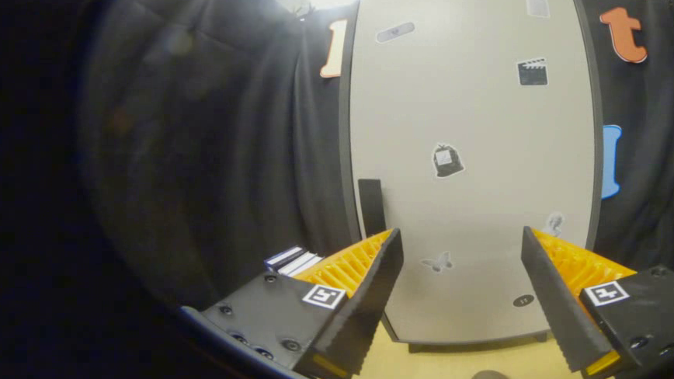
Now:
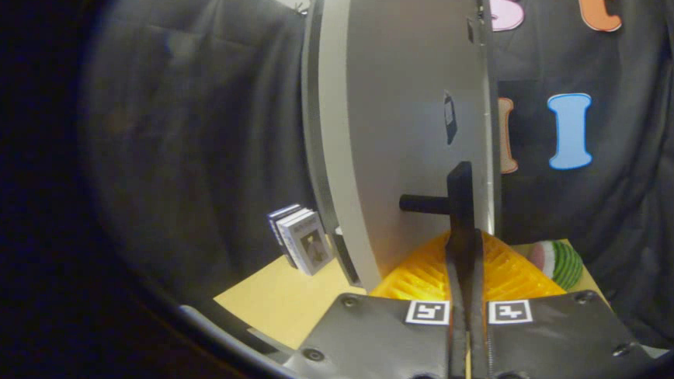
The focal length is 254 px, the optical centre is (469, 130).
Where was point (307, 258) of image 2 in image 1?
hidden
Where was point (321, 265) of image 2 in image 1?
hidden
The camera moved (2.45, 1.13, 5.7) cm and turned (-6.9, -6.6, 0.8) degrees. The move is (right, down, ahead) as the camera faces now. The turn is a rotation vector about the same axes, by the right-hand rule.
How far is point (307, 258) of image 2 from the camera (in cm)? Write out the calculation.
In image 1: hidden, so can't triangulate
Estimated depth ≈ 18.1 cm
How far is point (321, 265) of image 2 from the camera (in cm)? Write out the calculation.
In image 1: hidden, so can't triangulate
Estimated depth ≈ 19.5 cm
